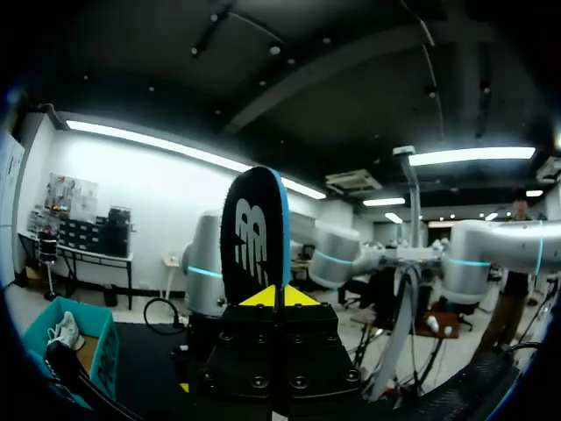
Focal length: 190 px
What's the depth of the point at (387, 173) in this frame? Use a full sentence. Answer: In this image, the depth of the point at (387, 173) is roughly 12.1 ft.
Of the point at (203, 217) and the point at (159, 152), which has the smaller depth? Use a full sentence. Answer: Of the point at (203, 217) and the point at (159, 152), the shallower in depth is the point at (203, 217).
In this image, is the point at (209, 180) over 20 ft away from the camera? Answer: no
